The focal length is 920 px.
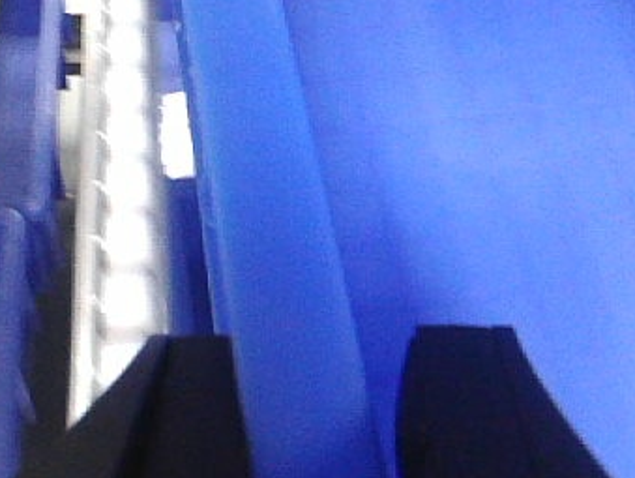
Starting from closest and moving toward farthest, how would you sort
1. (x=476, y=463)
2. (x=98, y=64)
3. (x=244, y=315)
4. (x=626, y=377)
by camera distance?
(x=476, y=463)
(x=244, y=315)
(x=626, y=377)
(x=98, y=64)

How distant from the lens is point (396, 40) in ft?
1.11

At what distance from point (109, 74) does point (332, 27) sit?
0.15 m

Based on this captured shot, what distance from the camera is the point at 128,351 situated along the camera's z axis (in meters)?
0.37

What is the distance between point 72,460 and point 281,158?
8.2 cm

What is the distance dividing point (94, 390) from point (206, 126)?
22.5 cm

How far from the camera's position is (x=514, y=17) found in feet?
1.13

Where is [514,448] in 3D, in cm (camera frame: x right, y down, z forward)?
(1.8, 2.0, 8.9)

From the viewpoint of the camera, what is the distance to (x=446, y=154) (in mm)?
319

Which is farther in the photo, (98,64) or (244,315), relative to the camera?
(98,64)

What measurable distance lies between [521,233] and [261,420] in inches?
8.14

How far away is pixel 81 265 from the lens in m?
0.40

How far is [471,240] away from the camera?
305mm

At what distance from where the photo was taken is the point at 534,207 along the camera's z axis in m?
0.31

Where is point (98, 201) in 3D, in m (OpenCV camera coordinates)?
(-0.099, -0.017, 0.409)

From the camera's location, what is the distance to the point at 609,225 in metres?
0.31

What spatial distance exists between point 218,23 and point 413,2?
185 millimetres

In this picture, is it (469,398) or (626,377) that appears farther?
(626,377)

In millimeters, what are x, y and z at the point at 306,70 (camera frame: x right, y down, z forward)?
(-5, -63, 334)

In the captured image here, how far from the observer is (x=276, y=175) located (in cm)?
15.7

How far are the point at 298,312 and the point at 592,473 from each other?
0.06m

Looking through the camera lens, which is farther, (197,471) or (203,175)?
(203,175)

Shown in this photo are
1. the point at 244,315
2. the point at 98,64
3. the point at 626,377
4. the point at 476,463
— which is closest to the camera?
the point at 476,463
